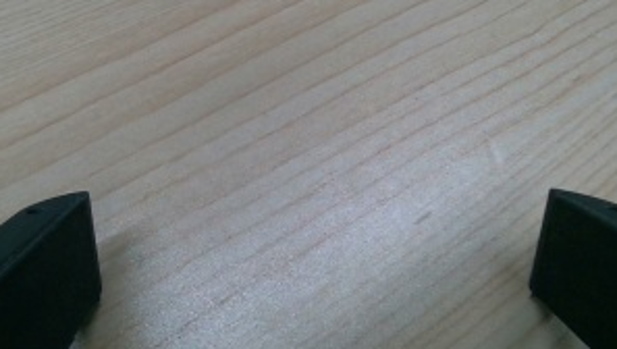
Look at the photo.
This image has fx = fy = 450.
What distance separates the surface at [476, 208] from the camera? The z-distance from the camera to the surface at [476, 208] is 12.7 cm.
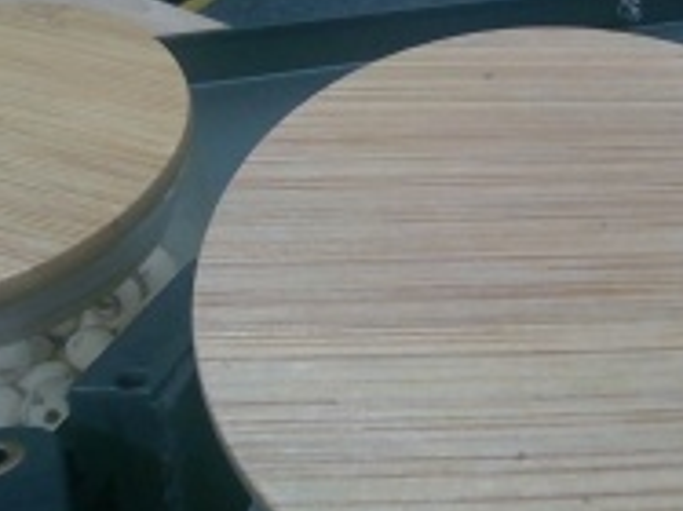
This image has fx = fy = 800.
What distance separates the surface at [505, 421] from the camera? The z-distance from the camera to the surface at [505, 421] is 6.2 cm.
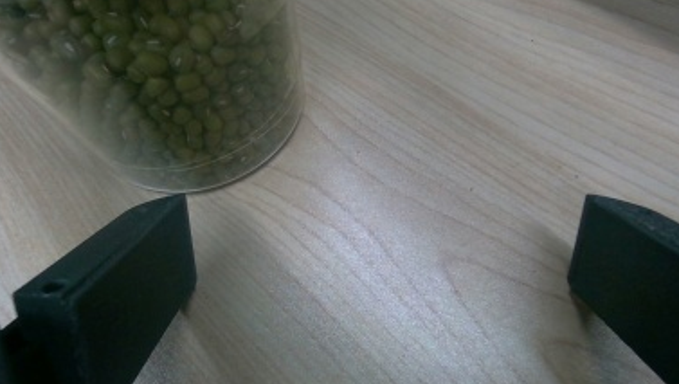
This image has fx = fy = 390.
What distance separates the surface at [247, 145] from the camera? The z-distance from the camera to the surface at [247, 145] is 11.0 cm.
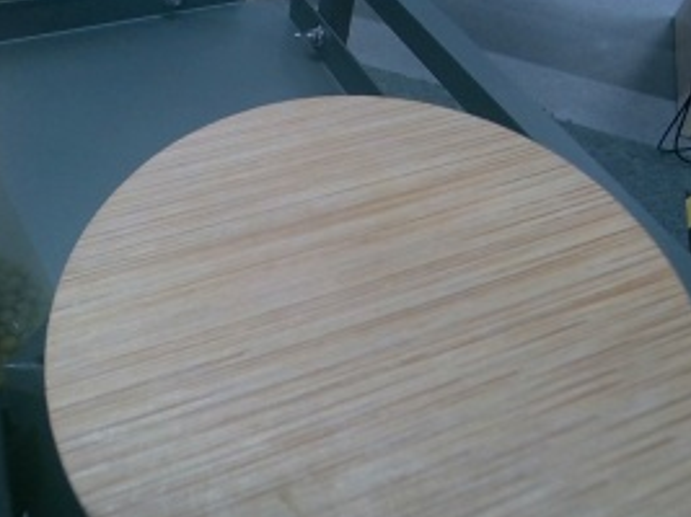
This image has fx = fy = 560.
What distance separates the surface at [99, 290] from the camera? The z-distance from the camera to the surface at [99, 290] is 6.5 cm.
